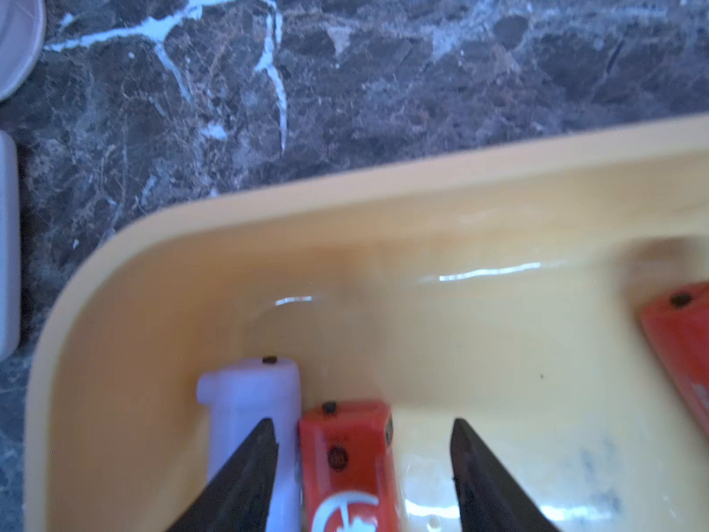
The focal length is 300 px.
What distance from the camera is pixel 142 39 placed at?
6.65 inches

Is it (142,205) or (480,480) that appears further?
(142,205)

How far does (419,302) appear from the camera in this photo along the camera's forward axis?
0.454ft

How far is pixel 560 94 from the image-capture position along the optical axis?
0.137m

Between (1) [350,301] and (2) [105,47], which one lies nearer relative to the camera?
(1) [350,301]

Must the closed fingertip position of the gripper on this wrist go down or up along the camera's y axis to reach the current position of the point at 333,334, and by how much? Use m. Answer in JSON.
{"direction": "up", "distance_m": 0.019}

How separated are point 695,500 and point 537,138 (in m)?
0.158

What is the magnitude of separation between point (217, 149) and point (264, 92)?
3.8 centimetres

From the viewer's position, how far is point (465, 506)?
0.270 feet

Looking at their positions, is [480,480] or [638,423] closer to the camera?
[480,480]

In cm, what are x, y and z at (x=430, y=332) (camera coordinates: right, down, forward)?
(3.5, 2.9, 13.7)

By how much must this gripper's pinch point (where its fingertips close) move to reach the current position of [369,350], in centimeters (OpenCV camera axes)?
(0.4, -1.3, 4.4)

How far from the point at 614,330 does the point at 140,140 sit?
9.83 inches

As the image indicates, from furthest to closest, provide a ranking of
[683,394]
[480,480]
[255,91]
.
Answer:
1. [255,91]
2. [683,394]
3. [480,480]

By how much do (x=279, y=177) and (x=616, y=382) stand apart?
17.8 centimetres

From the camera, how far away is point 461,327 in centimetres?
13.5

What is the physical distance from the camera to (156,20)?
16.9cm

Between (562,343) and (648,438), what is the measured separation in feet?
0.161

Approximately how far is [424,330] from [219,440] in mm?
92

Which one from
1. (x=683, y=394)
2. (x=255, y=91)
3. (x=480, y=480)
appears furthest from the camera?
(x=255, y=91)

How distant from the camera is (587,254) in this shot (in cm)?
13.0

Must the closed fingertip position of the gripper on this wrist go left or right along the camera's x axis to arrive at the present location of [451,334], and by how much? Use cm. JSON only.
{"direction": "right", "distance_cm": 4.2}

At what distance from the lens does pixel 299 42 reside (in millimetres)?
157

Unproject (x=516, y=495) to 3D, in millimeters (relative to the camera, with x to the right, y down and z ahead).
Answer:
(35, 46, 63)

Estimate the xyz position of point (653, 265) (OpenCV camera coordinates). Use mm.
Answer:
(131, 0, 126)

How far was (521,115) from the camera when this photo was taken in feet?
0.457

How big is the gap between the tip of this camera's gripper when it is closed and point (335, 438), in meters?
0.020
